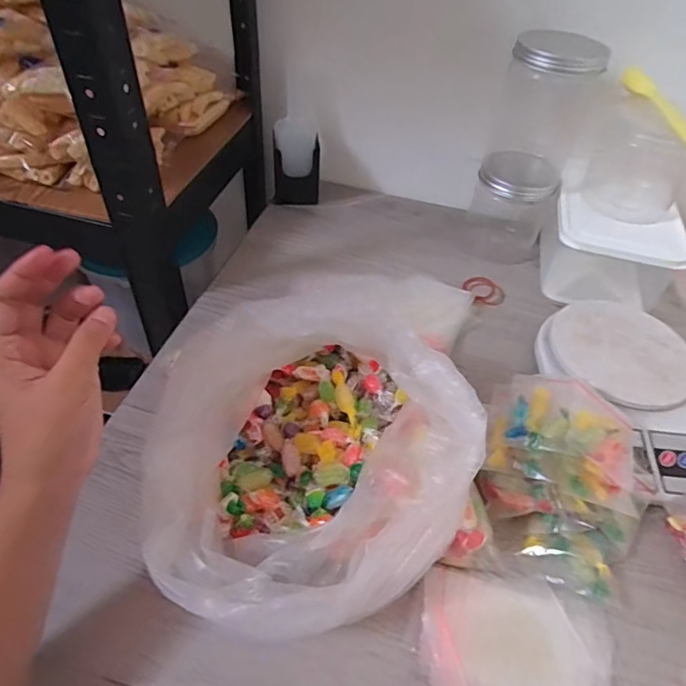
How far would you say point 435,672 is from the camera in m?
0.321

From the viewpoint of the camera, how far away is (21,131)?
481mm

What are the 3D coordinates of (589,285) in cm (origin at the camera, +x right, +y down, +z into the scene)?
(28.4, -6.6, 59.0)

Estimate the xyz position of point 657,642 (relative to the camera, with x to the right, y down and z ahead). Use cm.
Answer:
(21.0, 20.0, 34.4)

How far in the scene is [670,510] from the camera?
1.329ft

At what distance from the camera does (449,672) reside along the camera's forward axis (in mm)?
322

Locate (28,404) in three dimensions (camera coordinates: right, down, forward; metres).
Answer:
(-0.158, 0.031, 0.259)

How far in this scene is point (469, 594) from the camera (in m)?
0.357

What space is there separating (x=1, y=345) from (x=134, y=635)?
20.3 centimetres

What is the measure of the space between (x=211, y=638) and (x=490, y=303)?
1.387 feet

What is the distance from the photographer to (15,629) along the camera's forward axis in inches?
11.08

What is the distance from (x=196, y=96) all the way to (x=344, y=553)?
0.541 metres

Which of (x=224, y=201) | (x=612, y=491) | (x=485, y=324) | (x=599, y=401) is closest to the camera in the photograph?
(x=612, y=491)

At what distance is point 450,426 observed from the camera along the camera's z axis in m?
0.340

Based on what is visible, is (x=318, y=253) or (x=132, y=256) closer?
(x=132, y=256)

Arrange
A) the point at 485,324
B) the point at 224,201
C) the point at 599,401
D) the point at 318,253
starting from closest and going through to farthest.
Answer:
the point at 599,401, the point at 485,324, the point at 318,253, the point at 224,201

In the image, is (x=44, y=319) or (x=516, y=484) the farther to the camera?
(x=516, y=484)

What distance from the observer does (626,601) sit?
1.191 ft

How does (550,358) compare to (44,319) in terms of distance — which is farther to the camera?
(550,358)

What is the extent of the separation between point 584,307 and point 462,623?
0.335 metres

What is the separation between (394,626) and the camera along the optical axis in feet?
1.133

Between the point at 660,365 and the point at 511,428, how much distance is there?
19.7 cm

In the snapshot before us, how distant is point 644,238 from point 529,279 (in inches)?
5.21
